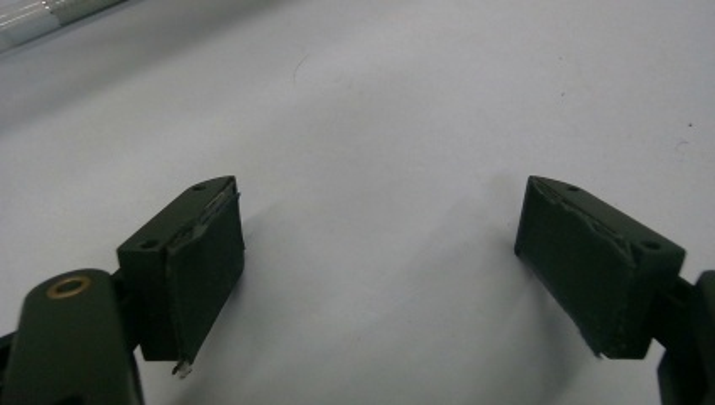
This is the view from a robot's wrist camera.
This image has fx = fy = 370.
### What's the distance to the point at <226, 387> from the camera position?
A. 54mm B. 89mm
B

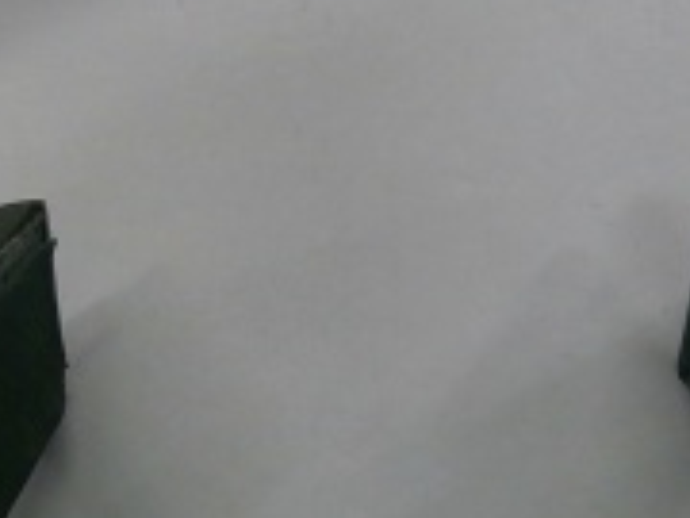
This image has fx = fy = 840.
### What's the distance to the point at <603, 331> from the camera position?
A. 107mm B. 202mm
A

